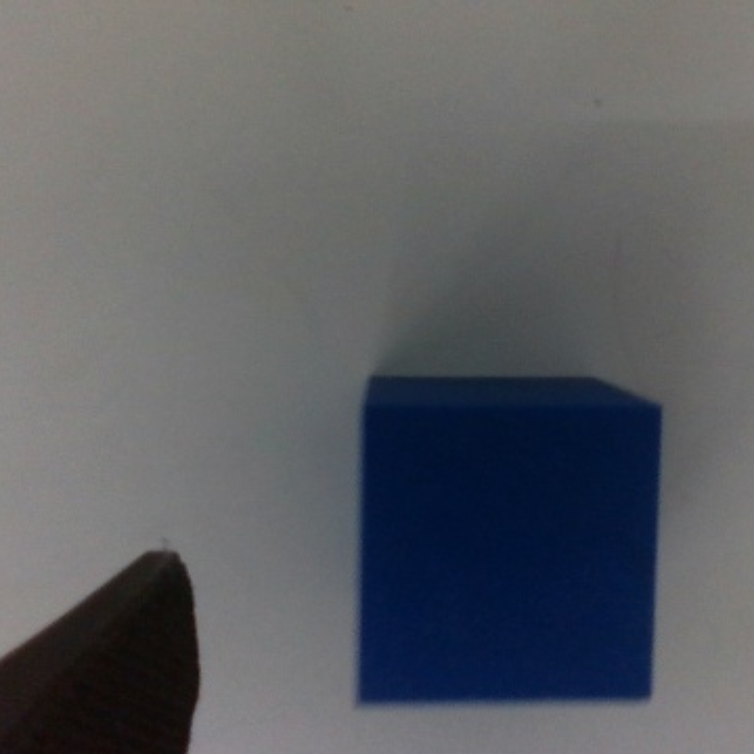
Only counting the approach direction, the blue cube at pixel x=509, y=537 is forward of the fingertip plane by 3 centimeters.
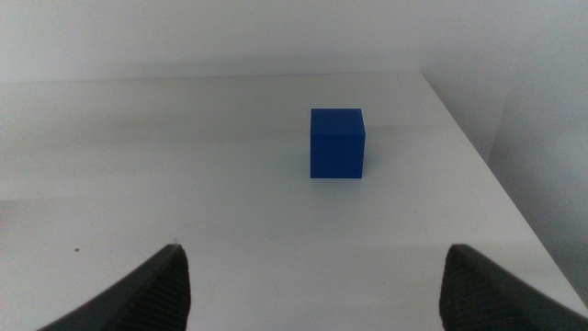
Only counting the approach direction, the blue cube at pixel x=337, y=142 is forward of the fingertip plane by 25 centimeters.
